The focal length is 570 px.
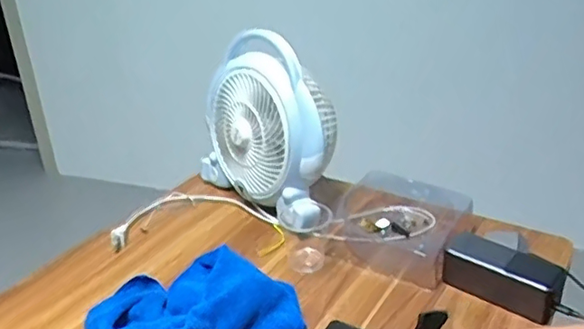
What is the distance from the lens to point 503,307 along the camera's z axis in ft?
2.193

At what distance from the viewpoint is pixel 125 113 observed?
2.266 m

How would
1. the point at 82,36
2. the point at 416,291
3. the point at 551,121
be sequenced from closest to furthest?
1. the point at 551,121
2. the point at 416,291
3. the point at 82,36

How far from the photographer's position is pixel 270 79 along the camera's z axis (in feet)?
2.676

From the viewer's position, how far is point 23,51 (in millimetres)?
2626

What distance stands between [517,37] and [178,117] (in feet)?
5.612

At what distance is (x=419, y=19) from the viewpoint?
84.8cm

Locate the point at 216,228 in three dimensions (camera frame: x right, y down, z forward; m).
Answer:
(-0.115, 0.098, 0.871)

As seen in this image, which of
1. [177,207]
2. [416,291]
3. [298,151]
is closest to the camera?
[416,291]

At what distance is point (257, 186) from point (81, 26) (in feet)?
5.215

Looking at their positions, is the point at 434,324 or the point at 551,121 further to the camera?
the point at 551,121

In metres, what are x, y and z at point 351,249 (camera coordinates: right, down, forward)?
(0.080, 0.116, 0.774)

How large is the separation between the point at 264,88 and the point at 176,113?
1.338 m

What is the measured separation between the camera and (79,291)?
725 mm

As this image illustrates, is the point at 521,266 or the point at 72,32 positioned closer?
the point at 521,266

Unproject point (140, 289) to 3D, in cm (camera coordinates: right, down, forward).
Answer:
(-18.1, 15.0, 68.2)

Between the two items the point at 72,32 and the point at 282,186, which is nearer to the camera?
the point at 282,186

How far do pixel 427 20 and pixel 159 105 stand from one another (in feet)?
4.817

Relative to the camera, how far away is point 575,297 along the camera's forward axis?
2.454ft

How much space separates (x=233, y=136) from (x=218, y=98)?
3.19 inches

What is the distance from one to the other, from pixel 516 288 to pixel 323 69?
79.1 cm

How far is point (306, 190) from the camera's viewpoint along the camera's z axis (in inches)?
32.01

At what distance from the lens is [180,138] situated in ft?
7.095
